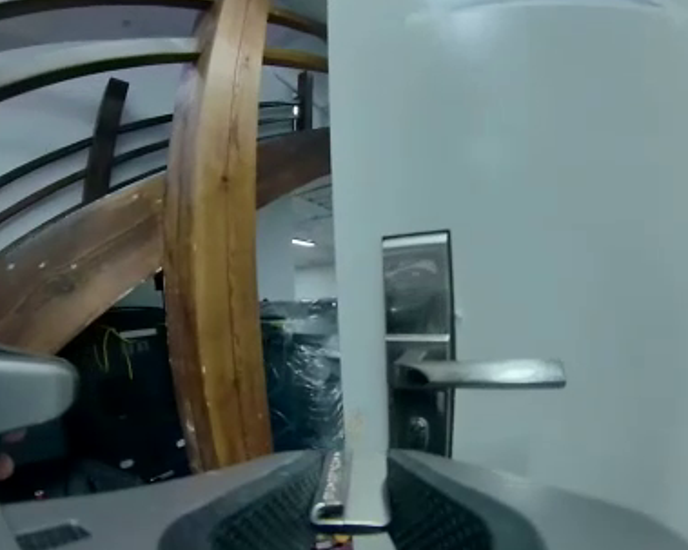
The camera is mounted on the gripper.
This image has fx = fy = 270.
Q1. Kindly provide the distance between point (545, 345) and the lock plate @ (418, 327). (Unit: mm) No need to be exact. Return JSON.
A1. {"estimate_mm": 118}

Q2. Which one's nearer, the lock plate @ (418, 327) or the key @ (358, 465)? Return JSON.
A2. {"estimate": "key"}

Q3. Between the key @ (358, 465) and point (336, 467), how far is it (mm)? No need to be exact. Return JSON.
A3. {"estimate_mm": 9}

Q4. At what distance from the camera does point (500, 138) appear (mm)? No need to be exact. Return JSON.
A4. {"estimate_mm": 229}

Q5. is point (481, 189) closer than 100 mm to the camera
Return JSON.
A5. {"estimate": false}

Q6. Tell me how far into the scene point (336, 467) sits, measured from the camera. (Unit: mm) No need to be exact. Return JSON.
A6. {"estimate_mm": 94}

Q7. Could you figure out which of point (206, 253) and point (545, 345) is farther away? Return JSON.
A7. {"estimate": "point (206, 253)"}

